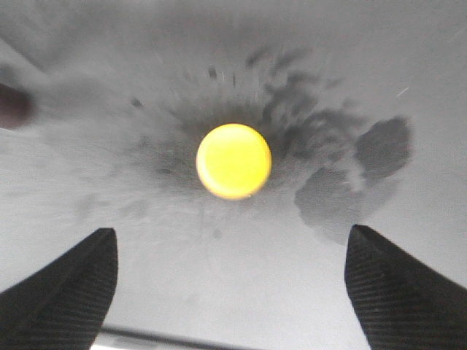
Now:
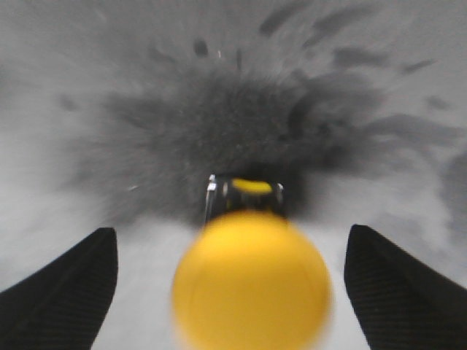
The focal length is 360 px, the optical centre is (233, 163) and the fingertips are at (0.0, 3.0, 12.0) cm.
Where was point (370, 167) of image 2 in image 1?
[311, 140]
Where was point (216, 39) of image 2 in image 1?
[221, 67]
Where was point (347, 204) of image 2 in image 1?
[298, 165]
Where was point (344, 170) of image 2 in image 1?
[296, 143]
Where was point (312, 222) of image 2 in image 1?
[277, 178]
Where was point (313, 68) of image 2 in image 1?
[276, 82]
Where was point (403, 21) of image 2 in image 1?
[326, 56]
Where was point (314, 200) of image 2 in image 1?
[277, 164]
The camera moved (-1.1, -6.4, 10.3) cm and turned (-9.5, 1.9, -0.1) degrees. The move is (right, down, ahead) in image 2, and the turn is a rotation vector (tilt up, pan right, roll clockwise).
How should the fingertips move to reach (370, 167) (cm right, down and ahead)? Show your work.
Match in image 1: (311, 140)
Lens distortion: small
With the camera's turn undone = (311, 140) rotated by (9.5, -1.9, 0.1) degrees = (300, 79)
Disparity in y = 79 - 167 = -88 px
Pixels from centre = 79 - 163 = -84 px
Depth = (focal length * move down - pixels from centre * move ahead) / disparity = (360 * (-6.4) - (-84) * 10.3) / (-88) = (-2304 - (-865.2)) / (-88) = -1438.8 / (-88) = 16.3 cm
Right of the camera = (x - centre x) * depth / focal length = (370 - 233) * 16.3 / 360 = 6.2 cm
Down from the camera = (y - centre y) * depth / focal length = (167 - 163) * 16.3 / 360 = 0.2 cm
From the fingertips = (right, down, depth) - fingertips = (6.2, 0.2, 16.3) - (0.0, 3.0, 12.0) = (6.2, -2.8, 4.3) cm
Between the fingers? no
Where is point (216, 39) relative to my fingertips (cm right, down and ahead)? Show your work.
Match in image 1: (221, 67)
Lens distortion: small
With the camera's turn undone = (221, 67) rotated by (9.5, -1.9, 0.1) degrees = (208, -1)
Disparity in y = -1 - 39 = -40 px
Pixels from centre = -1 - 163 = -164 px
Depth = (focal length * move down - pixels from centre * move ahead) / disparity = (360 * (-6.4) - (-164) * 10.3) / (-40) = (-2304 - (-1689.2)) / (-40) = -614.8 / (-40) = 15.4 cm
Right of the camera = (x - centre x) * depth / focal length = (216 - 233) * 15.4 / 360 = -0.7 cm
Down from the camera = (y - centre y) * depth / focal length = (39 - 163) * 15.4 / 360 = -5.3 cm
From the fingertips = (right, down, depth) - fingertips = (-0.7, -5.3, 15.4) - (0.0, 3.0, 12.0) = (-0.7, -8.3, 3.4) cm
Between the fingers? no
